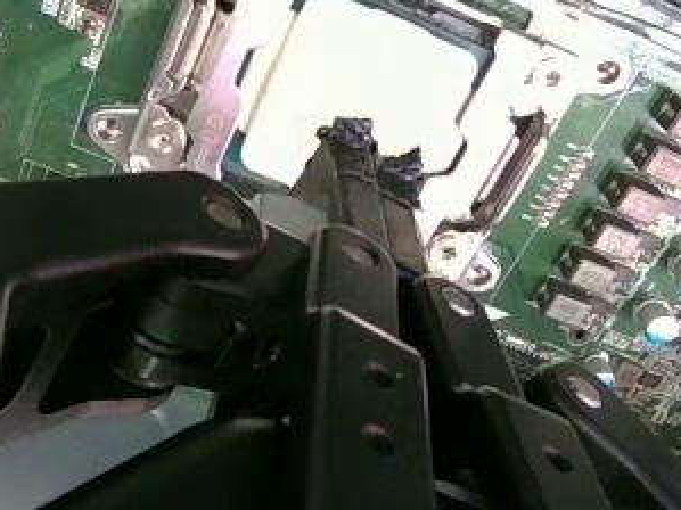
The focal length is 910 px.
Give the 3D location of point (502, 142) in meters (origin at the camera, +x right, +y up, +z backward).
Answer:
(0.035, 0.024, -0.198)

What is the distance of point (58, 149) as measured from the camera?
0.663 feet

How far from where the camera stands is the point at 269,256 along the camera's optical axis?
0.118 metres

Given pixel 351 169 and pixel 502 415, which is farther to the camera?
pixel 351 169

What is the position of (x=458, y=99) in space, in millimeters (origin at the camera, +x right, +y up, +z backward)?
(25, 33, -191)

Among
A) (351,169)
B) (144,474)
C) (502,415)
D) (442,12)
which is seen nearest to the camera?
(144,474)

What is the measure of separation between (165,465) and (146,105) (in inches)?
5.08

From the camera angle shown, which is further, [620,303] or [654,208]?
[620,303]

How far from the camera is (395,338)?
10.3cm

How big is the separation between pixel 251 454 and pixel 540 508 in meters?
0.027

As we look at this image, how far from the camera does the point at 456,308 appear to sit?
0.411ft

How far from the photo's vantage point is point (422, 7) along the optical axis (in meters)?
0.185

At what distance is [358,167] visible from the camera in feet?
0.500

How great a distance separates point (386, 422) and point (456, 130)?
0.390 ft

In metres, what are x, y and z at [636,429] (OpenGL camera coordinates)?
(0.038, -0.022, -0.119)

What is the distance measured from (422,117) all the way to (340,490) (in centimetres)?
12.9

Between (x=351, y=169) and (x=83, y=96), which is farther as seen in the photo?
(x=83, y=96)

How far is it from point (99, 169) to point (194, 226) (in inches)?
4.26

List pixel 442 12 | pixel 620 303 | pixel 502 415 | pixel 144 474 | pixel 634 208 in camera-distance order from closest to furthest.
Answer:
pixel 144 474 → pixel 502 415 → pixel 442 12 → pixel 634 208 → pixel 620 303

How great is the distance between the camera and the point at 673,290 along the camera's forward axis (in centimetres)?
22.6

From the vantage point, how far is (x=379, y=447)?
83mm

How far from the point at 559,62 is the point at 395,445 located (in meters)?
0.129

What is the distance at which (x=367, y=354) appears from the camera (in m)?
0.095
